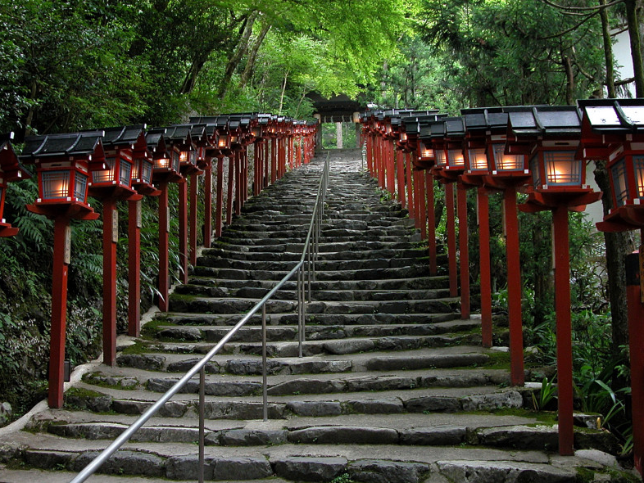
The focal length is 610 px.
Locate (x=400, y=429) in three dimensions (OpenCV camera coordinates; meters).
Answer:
(0.67, 1.62, 5.26)

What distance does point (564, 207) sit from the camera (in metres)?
5.12

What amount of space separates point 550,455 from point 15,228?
4887mm

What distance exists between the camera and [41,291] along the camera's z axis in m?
7.10

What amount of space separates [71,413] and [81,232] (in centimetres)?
301

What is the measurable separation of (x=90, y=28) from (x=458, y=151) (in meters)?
5.07

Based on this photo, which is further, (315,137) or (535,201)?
(315,137)

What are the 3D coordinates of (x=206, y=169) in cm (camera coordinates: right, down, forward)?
(-223, -138, 1175)

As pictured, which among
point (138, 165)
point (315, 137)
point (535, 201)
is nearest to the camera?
point (535, 201)

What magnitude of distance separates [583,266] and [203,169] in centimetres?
726

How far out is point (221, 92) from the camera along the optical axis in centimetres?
1534

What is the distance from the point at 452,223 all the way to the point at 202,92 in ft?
22.7

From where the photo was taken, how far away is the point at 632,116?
3.91 metres

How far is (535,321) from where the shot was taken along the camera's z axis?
328 inches

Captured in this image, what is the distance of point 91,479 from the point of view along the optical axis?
4.73 meters

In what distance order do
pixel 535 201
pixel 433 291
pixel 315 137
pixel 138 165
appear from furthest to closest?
pixel 315 137
pixel 433 291
pixel 138 165
pixel 535 201

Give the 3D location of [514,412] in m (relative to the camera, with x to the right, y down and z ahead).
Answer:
(1.75, 1.56, 5.65)

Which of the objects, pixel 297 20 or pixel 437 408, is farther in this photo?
pixel 297 20

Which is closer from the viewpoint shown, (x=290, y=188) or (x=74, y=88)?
(x=74, y=88)

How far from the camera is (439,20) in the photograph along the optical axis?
1104 centimetres

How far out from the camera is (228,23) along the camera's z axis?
586 inches

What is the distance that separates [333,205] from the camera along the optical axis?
1556 cm

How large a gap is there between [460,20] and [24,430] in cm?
942
